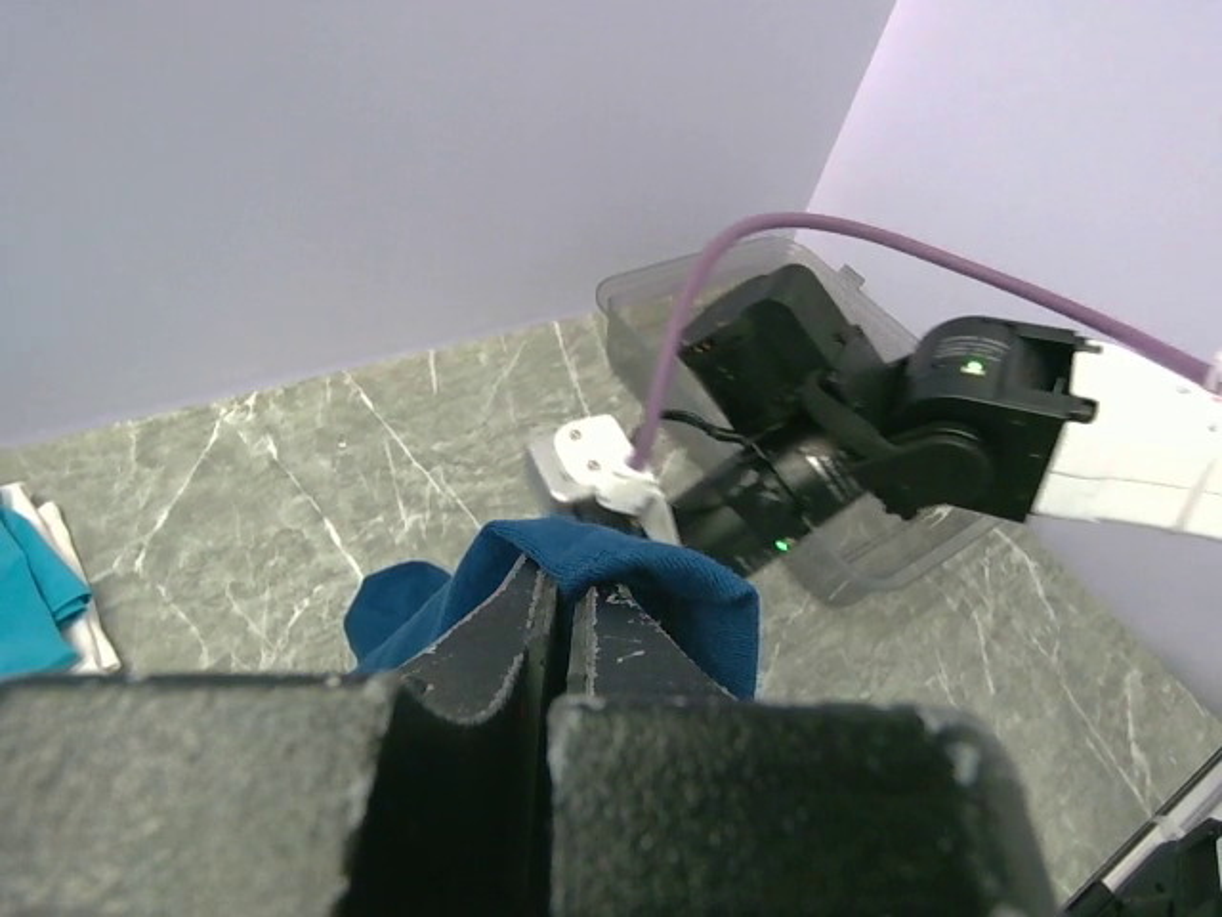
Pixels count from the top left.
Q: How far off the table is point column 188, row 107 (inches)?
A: Roughly 10.5 inches.
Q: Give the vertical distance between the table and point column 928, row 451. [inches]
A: Roughly 13.8 inches.
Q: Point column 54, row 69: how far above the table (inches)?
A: Roughly 11.6 inches.
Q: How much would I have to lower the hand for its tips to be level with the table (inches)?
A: Roughly 16.8 inches.
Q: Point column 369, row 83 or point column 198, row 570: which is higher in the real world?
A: Point column 369, row 83.
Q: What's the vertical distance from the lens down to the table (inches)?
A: Roughly 21.7 inches.
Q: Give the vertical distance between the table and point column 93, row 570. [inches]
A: Roughly 0.0 inches.
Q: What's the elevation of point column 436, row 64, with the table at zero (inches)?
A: Roughly 11.3 inches.
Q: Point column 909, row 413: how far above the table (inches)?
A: Roughly 13.9 inches.
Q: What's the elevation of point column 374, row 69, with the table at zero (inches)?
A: Roughly 11.3 inches.
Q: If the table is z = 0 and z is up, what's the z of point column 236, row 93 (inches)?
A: Roughly 10.8 inches.
